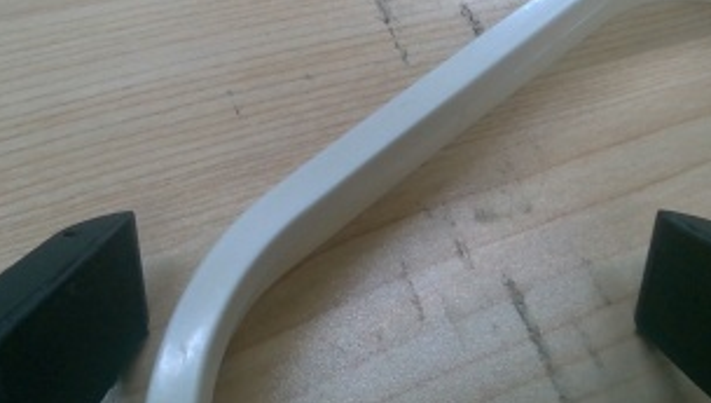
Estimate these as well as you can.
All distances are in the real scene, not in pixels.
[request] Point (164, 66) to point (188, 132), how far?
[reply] 2.1cm.
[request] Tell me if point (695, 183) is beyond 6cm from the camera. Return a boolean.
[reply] True
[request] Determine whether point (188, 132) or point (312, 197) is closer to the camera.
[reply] Point (312, 197).
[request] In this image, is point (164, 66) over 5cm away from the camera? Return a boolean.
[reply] True
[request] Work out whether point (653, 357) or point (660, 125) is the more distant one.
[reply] Point (660, 125).
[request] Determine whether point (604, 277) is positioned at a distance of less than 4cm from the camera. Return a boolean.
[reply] False
